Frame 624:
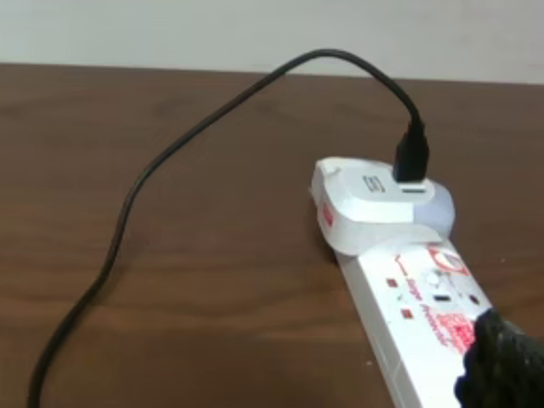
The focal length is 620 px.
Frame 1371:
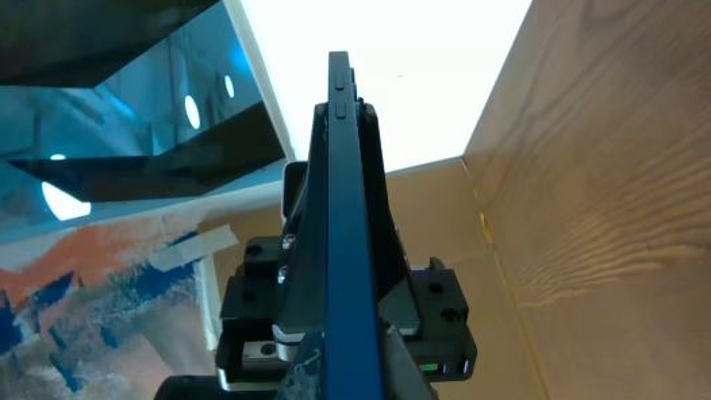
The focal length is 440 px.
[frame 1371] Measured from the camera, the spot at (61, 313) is 81 cm away.
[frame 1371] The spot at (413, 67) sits 64 cm from the camera.
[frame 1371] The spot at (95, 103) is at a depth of 61 cm.
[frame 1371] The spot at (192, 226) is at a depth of 88 cm.
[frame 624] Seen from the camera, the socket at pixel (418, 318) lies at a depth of 33 cm.
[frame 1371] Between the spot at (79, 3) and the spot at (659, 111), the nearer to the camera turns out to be the spot at (659, 111).
